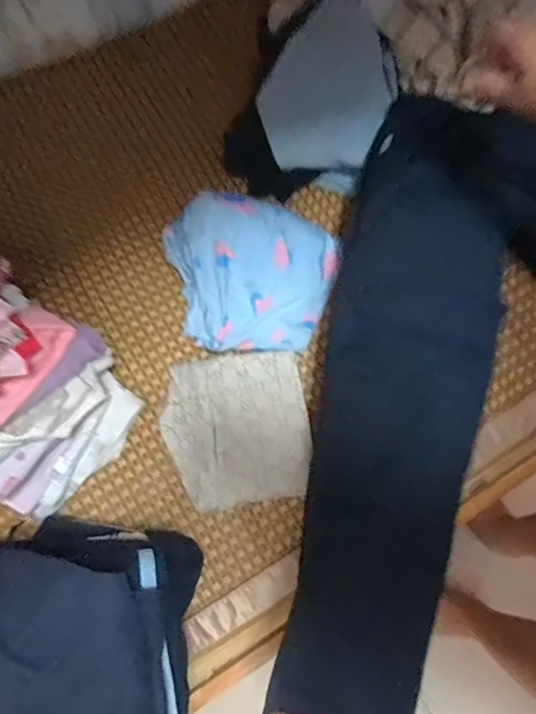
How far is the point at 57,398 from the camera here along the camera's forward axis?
54.0cm

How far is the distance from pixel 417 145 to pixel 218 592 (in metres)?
0.636

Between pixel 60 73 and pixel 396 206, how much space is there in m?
0.571

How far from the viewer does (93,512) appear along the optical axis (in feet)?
2.057

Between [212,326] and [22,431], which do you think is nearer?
[22,431]

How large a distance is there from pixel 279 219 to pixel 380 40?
12.23 inches

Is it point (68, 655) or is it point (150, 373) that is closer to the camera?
point (68, 655)

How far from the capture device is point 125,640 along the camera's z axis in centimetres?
38.8

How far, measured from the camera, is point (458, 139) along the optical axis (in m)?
0.632

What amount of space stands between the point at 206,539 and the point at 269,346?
0.869ft

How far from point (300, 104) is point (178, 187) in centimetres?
21.4

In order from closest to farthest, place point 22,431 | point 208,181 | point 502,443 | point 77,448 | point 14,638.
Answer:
point 14,638
point 22,431
point 77,448
point 502,443
point 208,181

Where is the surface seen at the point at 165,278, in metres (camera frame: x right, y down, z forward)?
(-0.148, -0.113, 0.704)

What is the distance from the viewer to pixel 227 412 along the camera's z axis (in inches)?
24.80

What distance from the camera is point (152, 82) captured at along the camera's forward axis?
77.7 centimetres

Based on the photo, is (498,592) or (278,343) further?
(498,592)

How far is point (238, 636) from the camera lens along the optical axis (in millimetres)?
618

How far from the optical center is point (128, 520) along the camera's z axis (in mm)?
629

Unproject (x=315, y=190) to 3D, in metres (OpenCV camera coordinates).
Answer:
(0.073, -0.254, 0.740)

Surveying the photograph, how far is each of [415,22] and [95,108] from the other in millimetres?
494

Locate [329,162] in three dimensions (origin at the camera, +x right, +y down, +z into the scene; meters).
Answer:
(0.087, -0.275, 0.688)

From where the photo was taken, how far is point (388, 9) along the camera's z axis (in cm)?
69.7

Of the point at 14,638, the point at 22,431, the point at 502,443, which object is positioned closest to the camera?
the point at 14,638
